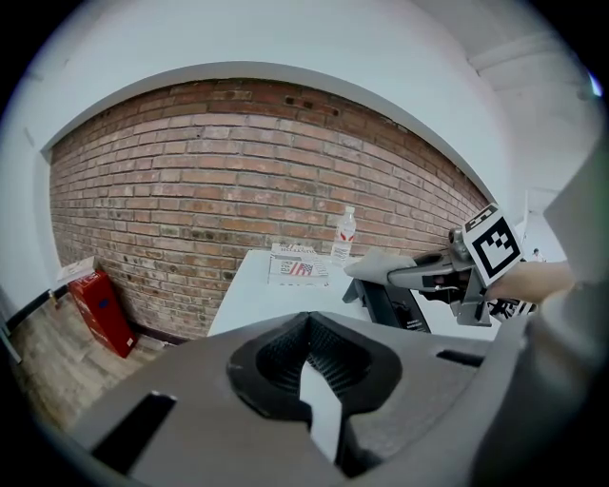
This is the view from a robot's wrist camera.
**Question:** Tell me the distance between the telephone at column 392, row 305 and the cloth at column 381, row 264. I need it in millimeters. Reply in plain English.
**Answer:** Straight-line distance, the telephone at column 392, row 305 to the cloth at column 381, row 264: 80 millimeters.

**Question:** Could you estimate how far the cloth at column 381, row 264 is from the camera in millimeters? Use a full sentence.
**Answer:** The cloth at column 381, row 264 lies at roughly 232 millimeters from the camera.

**Question:** depth from camera for the telephone at column 392, row 305
I need it in millimeters. Use a full sentence.
**Answer:** Measured from the camera, the telephone at column 392, row 305 is 224 millimeters away.

**Question:** What's the camera's distance to the surface at column 240, row 234 in millimeters? Use a full sentence.
**Answer:** The picture puts the surface at column 240, row 234 at a depth of 554 millimeters.

**Question:** Please report the distance between the lens and the surface at column 336, row 142. I need it in millimeters. Use a full sentence.
**Answer:** The distance between the lens and the surface at column 336, row 142 is 518 millimeters.

**Question:** Checking: how far is the surface at column 226, row 345 from my camera right now in millimeters? Use a full sentence.
**Answer:** The estimated depth of the surface at column 226, row 345 from the camera is 53 millimeters.

**Question:** Which is nearer in depth, the surface at column 229, row 218 or the surface at column 269, row 307? Use a full sentence.
**Answer:** Of the surface at column 269, row 307 and the surface at column 229, row 218, the one nearer the lens is the surface at column 269, row 307.

